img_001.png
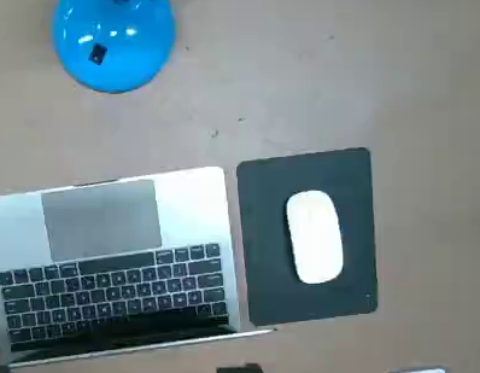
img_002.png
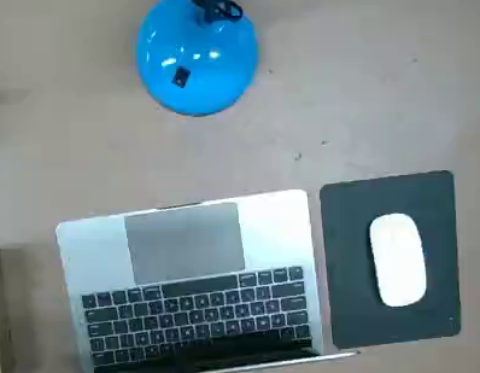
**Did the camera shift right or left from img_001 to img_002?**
Left.

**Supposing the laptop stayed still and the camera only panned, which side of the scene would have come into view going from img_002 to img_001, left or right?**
Right.

